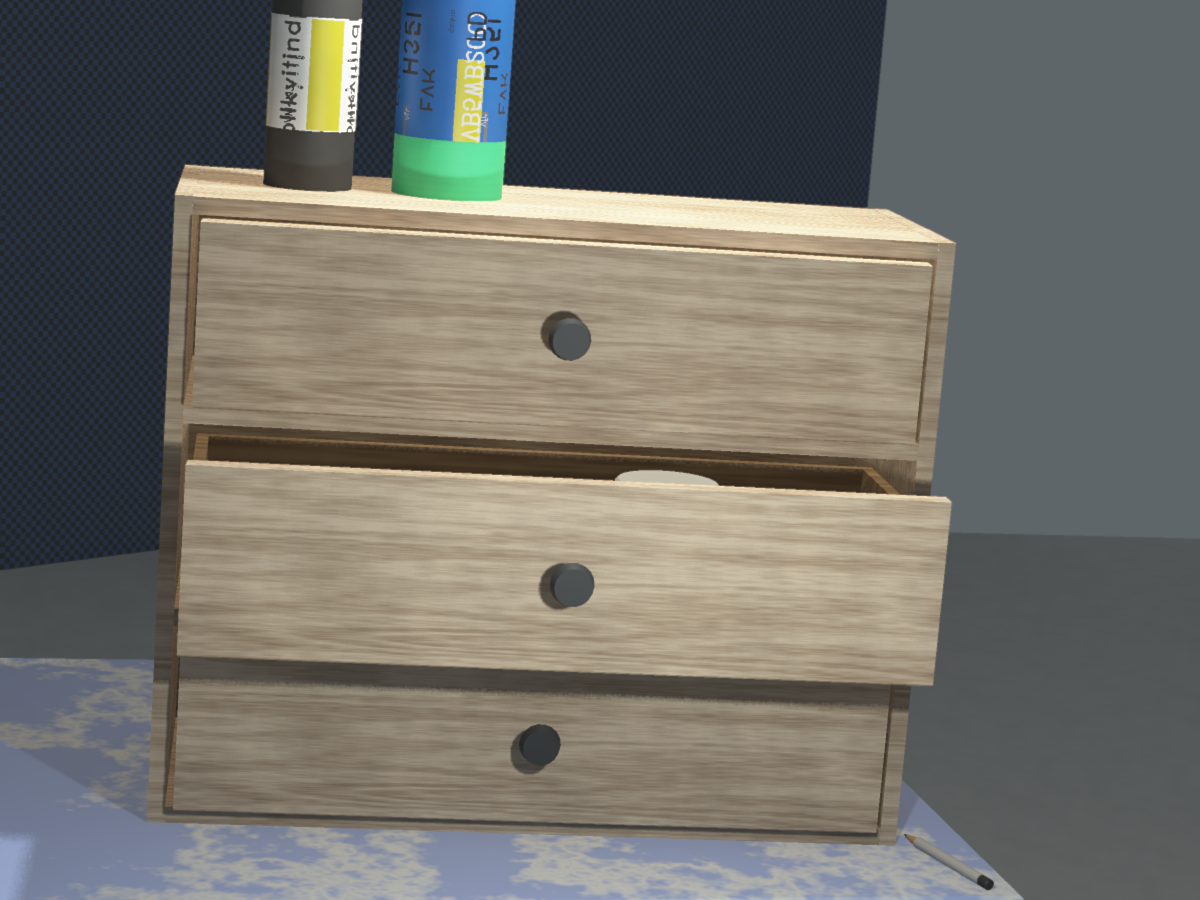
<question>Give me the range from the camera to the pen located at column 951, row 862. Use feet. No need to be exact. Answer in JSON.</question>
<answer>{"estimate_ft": 6}</answer>
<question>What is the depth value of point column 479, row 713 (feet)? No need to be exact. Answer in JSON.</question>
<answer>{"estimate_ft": 6}</answer>
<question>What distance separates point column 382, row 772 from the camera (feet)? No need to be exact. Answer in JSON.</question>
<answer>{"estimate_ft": 6}</answer>
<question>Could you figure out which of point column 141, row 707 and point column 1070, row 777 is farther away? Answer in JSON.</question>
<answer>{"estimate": "point column 1070, row 777"}</answer>
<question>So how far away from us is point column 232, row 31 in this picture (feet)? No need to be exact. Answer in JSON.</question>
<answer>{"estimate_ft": 19}</answer>
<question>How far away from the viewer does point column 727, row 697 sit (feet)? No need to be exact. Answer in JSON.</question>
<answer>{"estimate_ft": 6}</answer>
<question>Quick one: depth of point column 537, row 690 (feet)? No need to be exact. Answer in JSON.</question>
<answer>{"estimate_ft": 6}</answer>
